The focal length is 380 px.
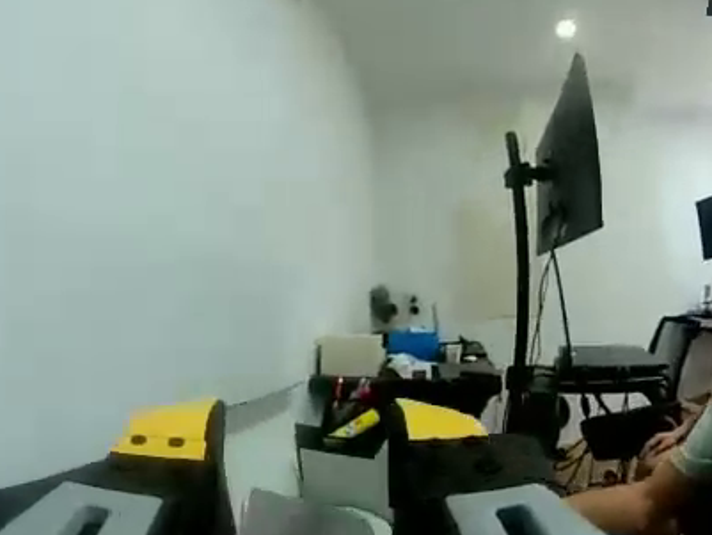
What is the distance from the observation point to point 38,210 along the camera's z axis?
0.366m

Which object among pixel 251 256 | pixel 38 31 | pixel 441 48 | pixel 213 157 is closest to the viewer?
pixel 38 31

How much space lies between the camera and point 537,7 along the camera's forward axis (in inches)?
59.09

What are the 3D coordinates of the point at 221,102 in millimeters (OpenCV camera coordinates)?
(-324, -406, 814)

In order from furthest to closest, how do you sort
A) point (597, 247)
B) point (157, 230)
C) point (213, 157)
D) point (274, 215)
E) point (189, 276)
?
point (597, 247) > point (274, 215) > point (213, 157) > point (189, 276) > point (157, 230)

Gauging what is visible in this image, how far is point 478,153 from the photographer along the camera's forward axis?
2390 mm

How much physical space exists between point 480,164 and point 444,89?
0.601m

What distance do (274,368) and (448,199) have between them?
177.8cm

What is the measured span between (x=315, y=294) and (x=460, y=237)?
1.340 meters

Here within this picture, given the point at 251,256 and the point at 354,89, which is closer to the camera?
the point at 251,256

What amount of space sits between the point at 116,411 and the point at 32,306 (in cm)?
23.3

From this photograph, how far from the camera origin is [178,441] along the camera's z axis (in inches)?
3.17

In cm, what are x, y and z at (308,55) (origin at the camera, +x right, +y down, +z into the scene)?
(-18.1, -90.2, 141.6)

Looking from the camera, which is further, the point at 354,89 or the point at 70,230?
the point at 354,89

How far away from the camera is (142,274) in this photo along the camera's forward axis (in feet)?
1.898

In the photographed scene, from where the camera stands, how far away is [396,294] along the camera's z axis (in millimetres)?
2477

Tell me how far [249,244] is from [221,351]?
29.3cm

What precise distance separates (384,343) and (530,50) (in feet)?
6.375

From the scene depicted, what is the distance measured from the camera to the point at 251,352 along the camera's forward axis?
3.084 ft

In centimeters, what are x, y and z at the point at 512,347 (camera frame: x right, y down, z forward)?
(103.0, 52.7, 226.5)

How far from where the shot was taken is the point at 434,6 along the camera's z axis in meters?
1.591

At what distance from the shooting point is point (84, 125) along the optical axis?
0.434 meters

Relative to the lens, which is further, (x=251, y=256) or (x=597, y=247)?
(x=597, y=247)
